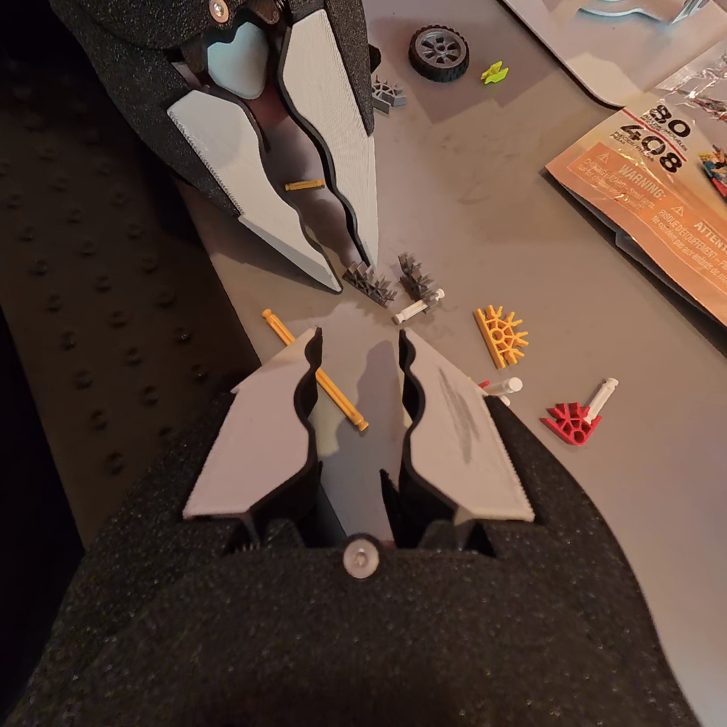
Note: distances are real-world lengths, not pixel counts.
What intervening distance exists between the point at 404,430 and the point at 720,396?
0.641 ft

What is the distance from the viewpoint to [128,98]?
10.7cm

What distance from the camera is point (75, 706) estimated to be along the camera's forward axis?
1.47 inches

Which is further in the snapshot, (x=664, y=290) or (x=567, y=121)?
(x=567, y=121)

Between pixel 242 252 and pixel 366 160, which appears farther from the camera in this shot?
pixel 242 252

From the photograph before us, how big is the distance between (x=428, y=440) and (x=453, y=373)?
0.109 ft

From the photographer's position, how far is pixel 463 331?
0.605ft

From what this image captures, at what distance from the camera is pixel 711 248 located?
7.39 inches

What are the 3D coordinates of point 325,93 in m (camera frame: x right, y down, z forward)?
(-0.015, -0.107, 0.121)

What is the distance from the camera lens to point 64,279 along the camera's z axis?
15.3 centimetres

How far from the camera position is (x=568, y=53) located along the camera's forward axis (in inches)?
9.33

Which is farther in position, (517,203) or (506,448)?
(517,203)

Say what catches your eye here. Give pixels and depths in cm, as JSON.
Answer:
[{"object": "white rod", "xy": [603, 398], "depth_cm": 17.4}, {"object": "green clip", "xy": [495, 72], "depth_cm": 22.6}, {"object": "wheel", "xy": [438, 53], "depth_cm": 22.5}, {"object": "yellow half-round connector", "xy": [501, 336], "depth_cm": 17.9}, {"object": "long yellow rod", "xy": [338, 401], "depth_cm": 16.5}]

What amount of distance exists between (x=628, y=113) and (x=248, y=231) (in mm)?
284

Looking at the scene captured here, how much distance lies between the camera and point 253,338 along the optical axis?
0.571 ft

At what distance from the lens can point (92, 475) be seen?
0.443ft

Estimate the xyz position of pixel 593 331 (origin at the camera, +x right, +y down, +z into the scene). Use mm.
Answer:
(143, -20, 190)

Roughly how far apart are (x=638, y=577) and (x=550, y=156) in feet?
0.875
